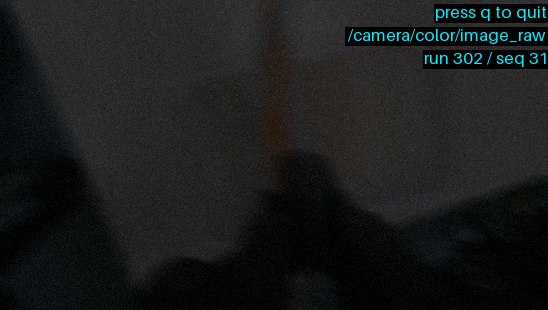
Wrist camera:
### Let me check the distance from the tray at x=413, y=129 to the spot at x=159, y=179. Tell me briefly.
It's about 27.6 centimetres.

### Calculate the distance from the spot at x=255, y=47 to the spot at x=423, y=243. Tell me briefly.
My estimate is 111.3 centimetres.

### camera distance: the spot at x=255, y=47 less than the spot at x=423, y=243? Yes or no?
yes

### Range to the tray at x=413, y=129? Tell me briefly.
Around 28.6 centimetres.

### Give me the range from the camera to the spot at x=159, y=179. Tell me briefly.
Its depth is about 31.1 centimetres.

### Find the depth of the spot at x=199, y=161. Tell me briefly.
That's 30.7 centimetres.

